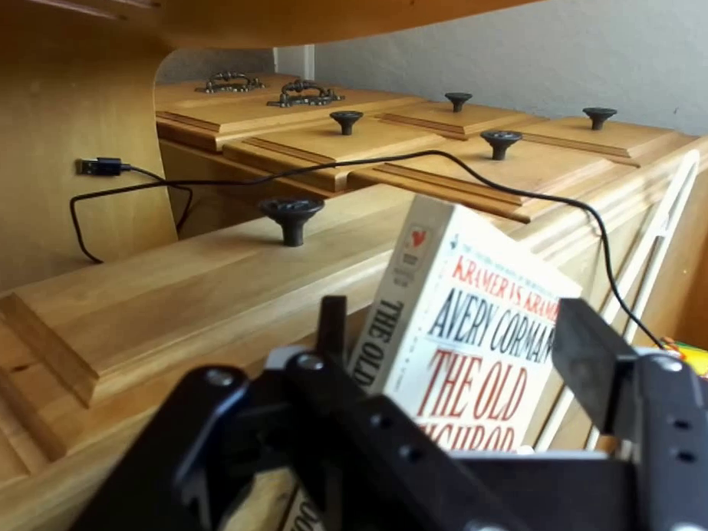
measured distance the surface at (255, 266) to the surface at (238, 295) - 3 cm.
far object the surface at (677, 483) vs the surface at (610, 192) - The surface at (610, 192).
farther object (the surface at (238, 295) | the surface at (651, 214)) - The surface at (651, 214).
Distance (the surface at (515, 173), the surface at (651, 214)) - 9 cm.
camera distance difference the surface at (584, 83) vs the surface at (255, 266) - 41 cm.
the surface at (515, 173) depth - 38 cm.
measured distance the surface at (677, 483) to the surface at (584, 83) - 66 cm.
